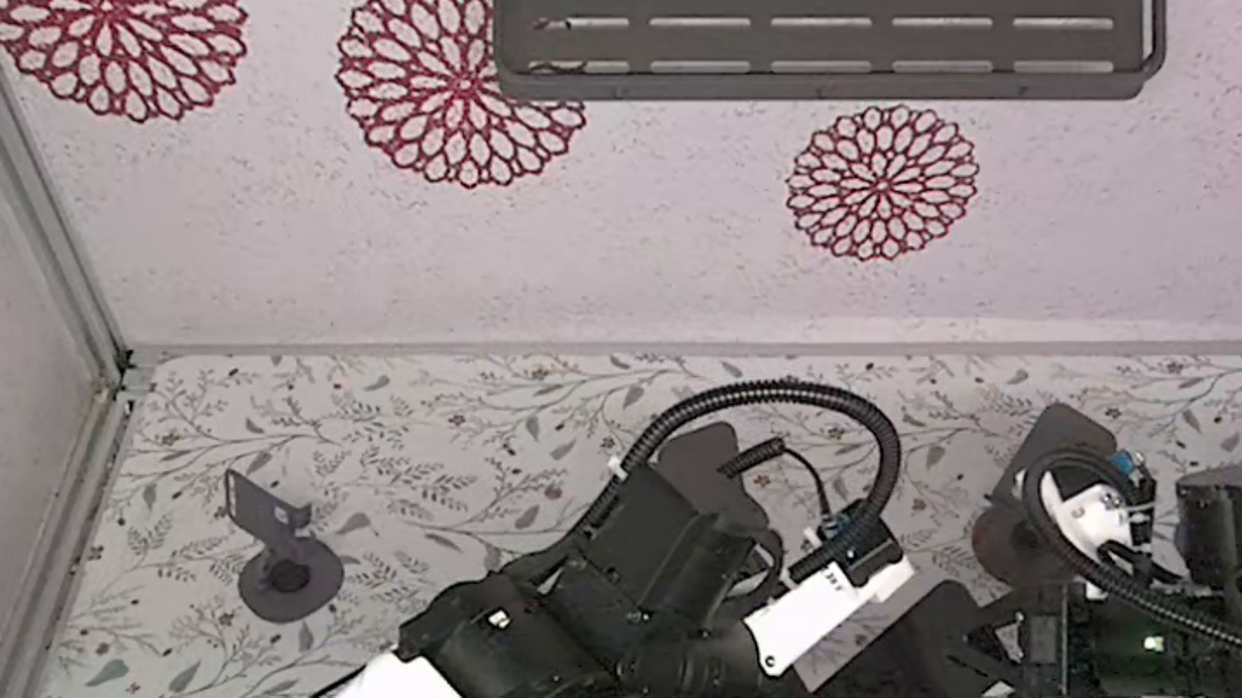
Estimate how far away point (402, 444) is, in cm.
117.8
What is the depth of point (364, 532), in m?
1.110
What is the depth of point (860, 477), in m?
1.152
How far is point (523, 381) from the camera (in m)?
1.222
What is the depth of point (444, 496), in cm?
112.9
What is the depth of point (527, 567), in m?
0.588
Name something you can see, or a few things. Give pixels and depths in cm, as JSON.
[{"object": "far left grey stand", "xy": [295, 575], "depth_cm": 106.4}]
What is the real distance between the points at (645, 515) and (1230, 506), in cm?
30.2
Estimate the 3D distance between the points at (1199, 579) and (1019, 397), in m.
0.570
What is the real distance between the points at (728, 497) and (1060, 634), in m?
0.225
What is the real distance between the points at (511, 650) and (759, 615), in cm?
16.2
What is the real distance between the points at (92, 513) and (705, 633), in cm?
73.9
